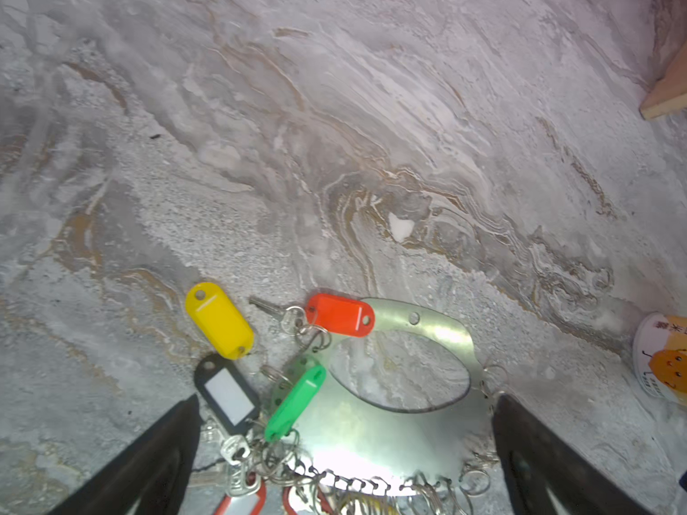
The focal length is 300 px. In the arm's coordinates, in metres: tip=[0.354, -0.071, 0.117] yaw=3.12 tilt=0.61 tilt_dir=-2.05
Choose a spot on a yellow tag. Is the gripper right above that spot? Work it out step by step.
Yellow tag: at (213, 311)
Spot straight below the gripper: (294, 336)
Gap right in the image: about -0.049 m
Gap up in the image: about 0.018 m
Image right, in the arm's axes = (cos(yaw), sin(yaw)) = (cos(3.12), sin(3.12)) = (-1.000, 0.022)
Image up, in the arm's axes = (-sin(yaw), cos(yaw)) = (-0.022, -1.000)
Move = gap right * image right + gap up * image up = -0.049 * (-1.000, 0.022) + 0.018 * (-0.022, -1.000) = (0.049, -0.019) m
Goal = tip + move = (0.354, -0.071) + (0.049, -0.019) = (0.403, -0.090) m
Length of the move = sqrt(0.049^2 + (-0.019)^2) = 0.053 m
Lined up (within 0.02 m)? 0.053 >= 0.02, so no
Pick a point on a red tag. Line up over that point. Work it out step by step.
Red tag: at (345, 315)
Spot straight below the gripper: (294, 336)
Gap right in the image: about 0.032 m
Gap up in the image: about 0.013 m
Image right, in the arm's axes = (cos(yaw), sin(yaw)) = (cos(3.12), sin(3.12)) = (-1.000, 0.022)
Image up, in the arm's axes = (-sin(yaw), cos(yaw)) = (-0.022, -1.000)
Move = gap right * image right + gap up * image up = 0.032 * (-1.000, 0.022) + 0.013 * (-0.022, -1.000) = (-0.032, -0.012) m
Goal = tip + move = (0.354, -0.071) + (-0.032, -0.012) = (0.322, -0.083) m
Length of the move = sqrt((-0.032)^2 + (-0.012)^2) = 0.034 m
Lined up before the move (within 0.02 m)? 0.034 >= 0.02, so no
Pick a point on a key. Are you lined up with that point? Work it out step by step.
Key: at (291, 315)
Spot straight below the gripper: (294, 336)
Gap right in the image: about -0.002 m
Gap up in the image: about 0.013 m
Image right, in the arm's axes = (cos(yaw), sin(yaw)) = (cos(3.12), sin(3.12)) = (-1.000, 0.022)
Image up, in the arm's axes = (-sin(yaw), cos(yaw)) = (-0.022, -1.000)
Move = gap right * image right + gap up * image up = -0.002 * (-1.000, 0.022) + 0.013 * (-0.022, -1.000) = (0.002, -0.013) m
Goal = tip + move = (0.354, -0.071) + (0.002, -0.013) = (0.356, -0.084) m
Length of the move = sqrt(0.002^2 + (-0.013)^2) = 0.013 m
Lined up (within 0.02 m)? 0.013 < 0.02, so yes
